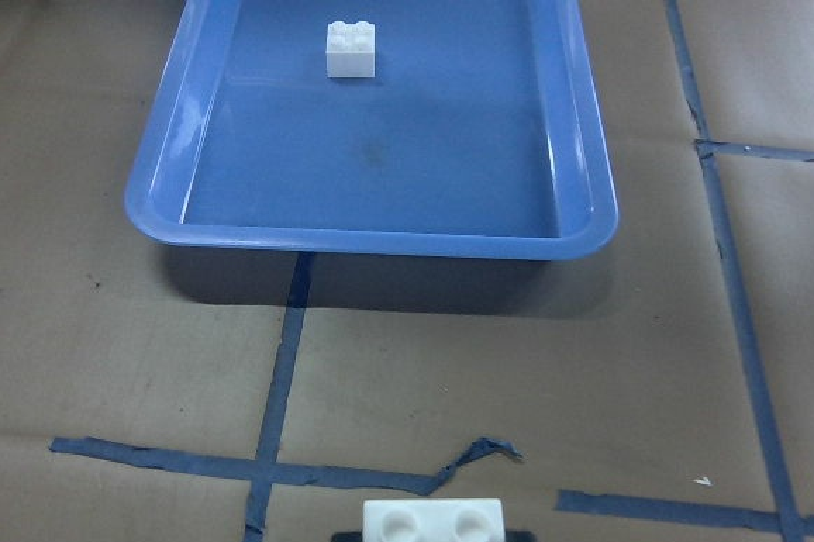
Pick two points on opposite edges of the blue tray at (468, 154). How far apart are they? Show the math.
Real span ≈ 26.8 cm
Edge pixels: (145, 130), (602, 130)
Apparent span = 602 - 145 = 457 px
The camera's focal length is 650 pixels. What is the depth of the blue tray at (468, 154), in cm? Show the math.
Depth = focal length * real span / apparent span = 650 * 26.8 / 457 = 38.1 cm
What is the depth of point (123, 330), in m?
0.340
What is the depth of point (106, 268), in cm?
36.1
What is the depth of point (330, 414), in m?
0.317
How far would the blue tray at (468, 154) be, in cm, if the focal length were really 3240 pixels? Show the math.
Depth = focal length * real span / apparent span = 3240 * 26.8 / 457 = 190.0 cm
